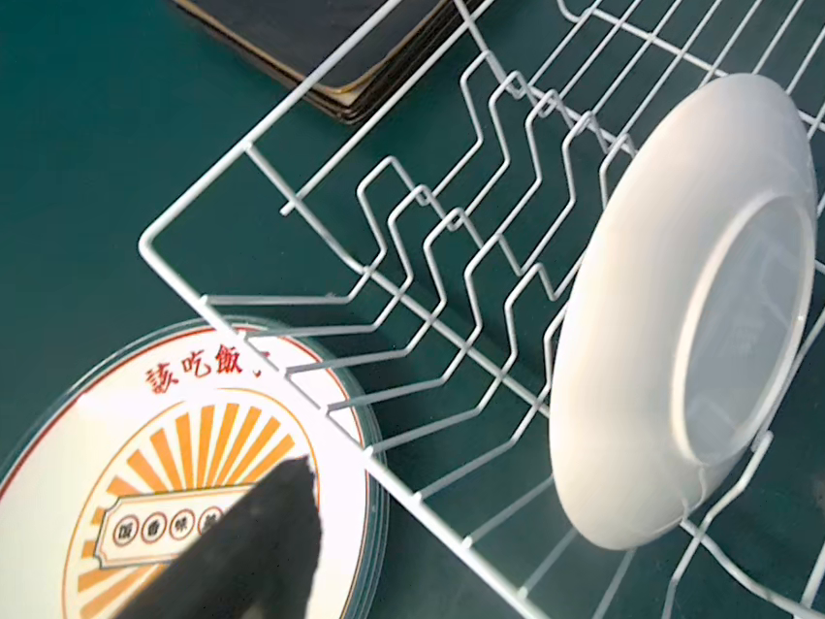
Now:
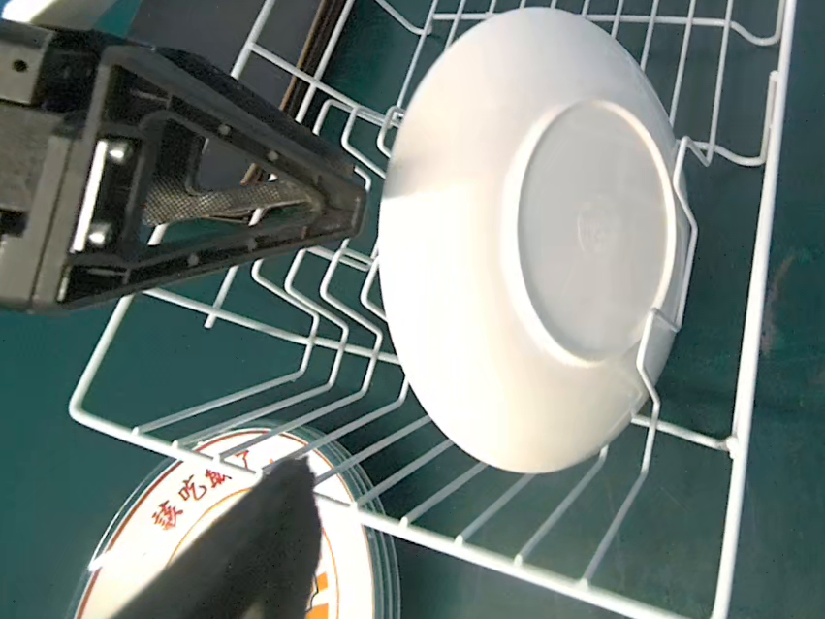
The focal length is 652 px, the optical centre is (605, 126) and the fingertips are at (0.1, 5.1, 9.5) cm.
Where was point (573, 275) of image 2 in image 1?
[712, 363]
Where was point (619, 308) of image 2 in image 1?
[725, 411]
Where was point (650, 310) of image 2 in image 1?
[756, 429]
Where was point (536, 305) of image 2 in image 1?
[685, 385]
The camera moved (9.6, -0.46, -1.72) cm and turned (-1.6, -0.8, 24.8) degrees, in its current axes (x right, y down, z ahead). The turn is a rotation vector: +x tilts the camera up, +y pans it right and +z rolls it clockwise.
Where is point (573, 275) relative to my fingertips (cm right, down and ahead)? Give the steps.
Match in image 1: (712, 363)
Lens distortion: small
Without the rotation = (712, 363) rotated by (1.6, 0.8, -24.8) degrees = (805, 276)
Shift in x = 805 − 573 = 232 px
Pixels from centre = 805 − 605 = 200 px
Depth = (focal length × move right − pixels from centre × move ahead) ÷ shift = (652 × 9.6 − 200 × (-1.72)) ÷ 232 = (6259.2 − (-344)) ÷ 232 = 6603.2 ÷ 232 = 28.5 cm
Right of the camera ≈ -1.4 cm
Down from the camera ≈ 6.0 cm
Offset = (right, down, depth) − fingertips = (-1.4, 6.0, 28.5) − (0.1, 5.1, 9.5) = (-1.5, 0.9, 19.0) cm
Between the fingers? no
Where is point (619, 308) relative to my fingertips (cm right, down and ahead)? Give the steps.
Match in image 1: (725, 411)
Lens distortion: small
Without the rotation = (725, 411) rotated by (1.6, 0.8, -24.8) degrees = (837, 314)
Shift in x = 837 − 619 = 218 px
Pixels from centre = 837 − 605 = 232 px
Depth = (focal length × move right − pixels from centre × move ahead) ÷ shift = (652 × 9.6 − 232 × (-1.72)) ÷ 218 = (6259.2 − (-399.04)) ÷ 218 = 6658.24 ÷ 218 = 30.5 cm
Right of the camera ≈ 0.7 cm
Down from the camera ≈ 7.9 cm
Offset = (right, down, depth) − fingertips = (0.7, 7.9, 30.5) − (0.1, 5.1, 9.5) = (0.6, 2.8, 21.0) cm
Between the fingers? no
